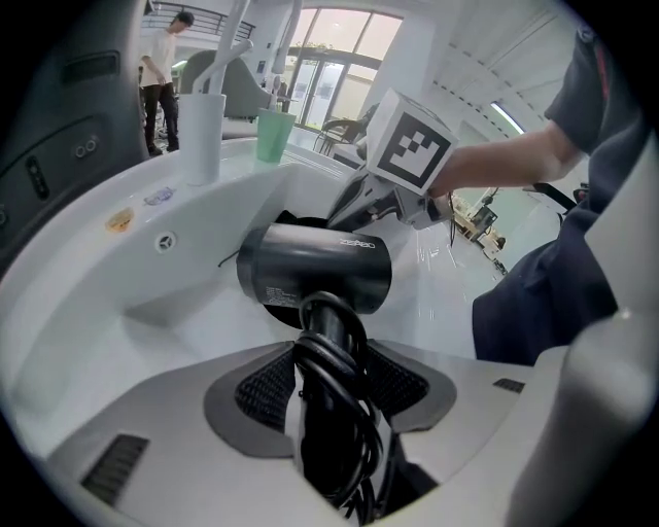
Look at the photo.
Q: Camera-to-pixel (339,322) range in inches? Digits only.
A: 4.3
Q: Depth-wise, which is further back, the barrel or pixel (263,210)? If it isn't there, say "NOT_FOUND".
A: pixel (263,210)
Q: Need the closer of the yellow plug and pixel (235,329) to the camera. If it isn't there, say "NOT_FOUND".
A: NOT_FOUND
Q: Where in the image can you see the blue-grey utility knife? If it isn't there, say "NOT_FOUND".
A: NOT_FOUND
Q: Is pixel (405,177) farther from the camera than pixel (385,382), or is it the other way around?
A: pixel (405,177)
